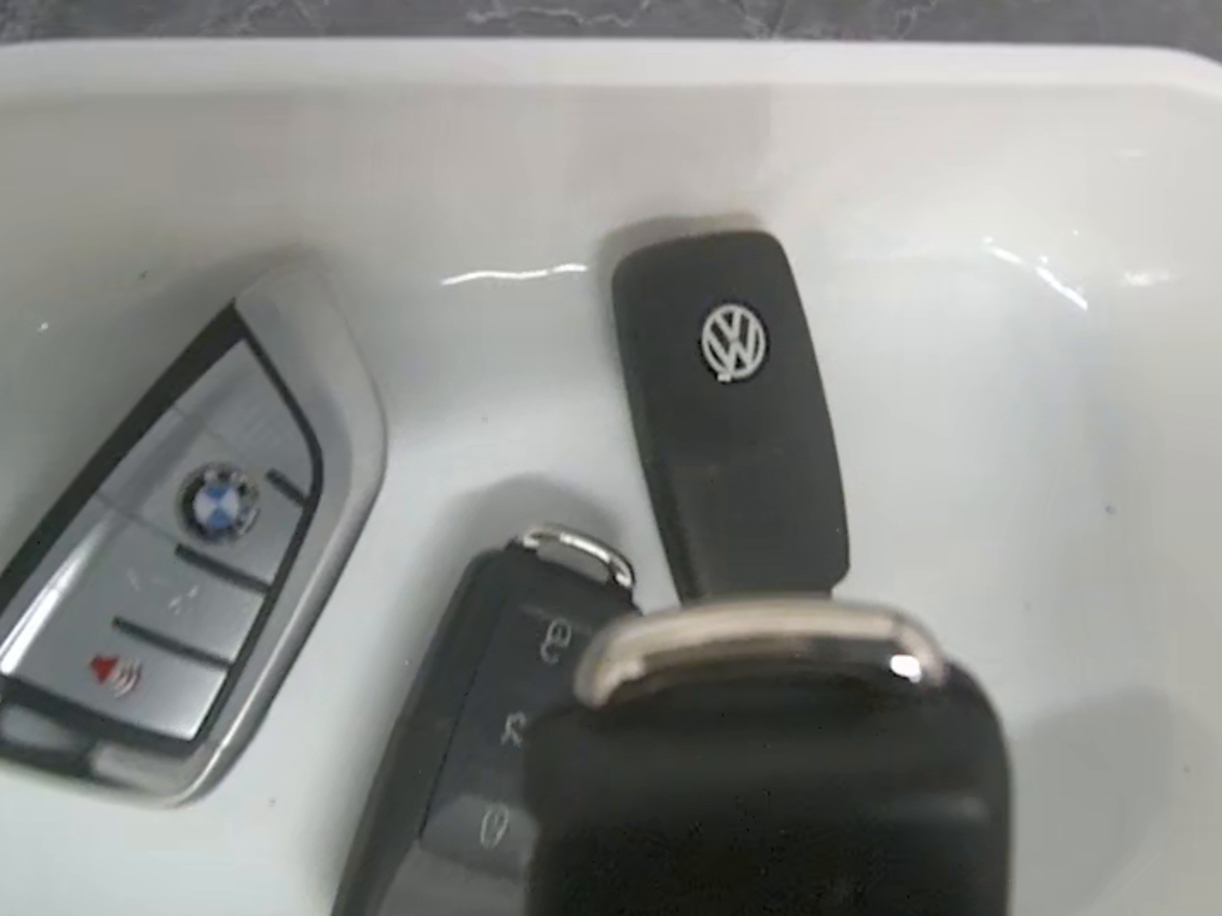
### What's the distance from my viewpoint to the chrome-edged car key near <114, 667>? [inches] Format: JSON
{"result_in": 6.4}

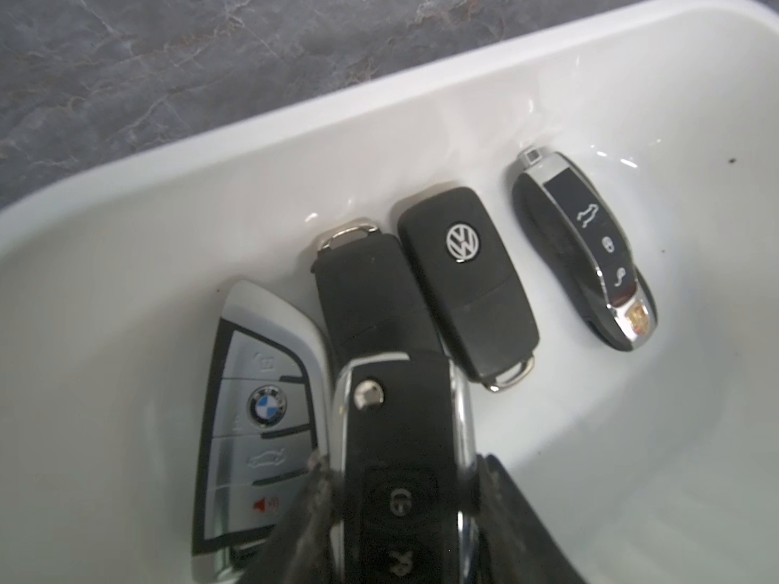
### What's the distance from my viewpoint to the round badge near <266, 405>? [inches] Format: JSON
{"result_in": 4.2}

